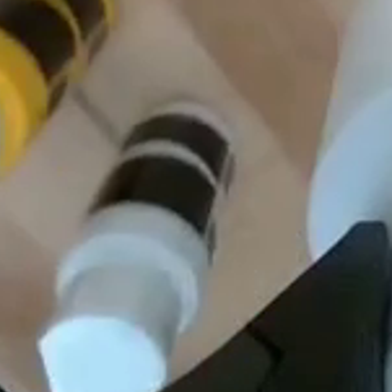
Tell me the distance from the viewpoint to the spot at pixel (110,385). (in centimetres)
19.3 centimetres
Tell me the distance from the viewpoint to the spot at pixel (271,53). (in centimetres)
25.3 centimetres
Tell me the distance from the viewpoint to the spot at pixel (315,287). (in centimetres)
8.6 centimetres
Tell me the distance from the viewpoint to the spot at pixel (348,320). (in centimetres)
7.8 centimetres
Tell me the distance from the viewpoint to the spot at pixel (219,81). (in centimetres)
26.1 centimetres
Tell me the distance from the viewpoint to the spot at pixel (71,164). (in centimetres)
28.5 centimetres
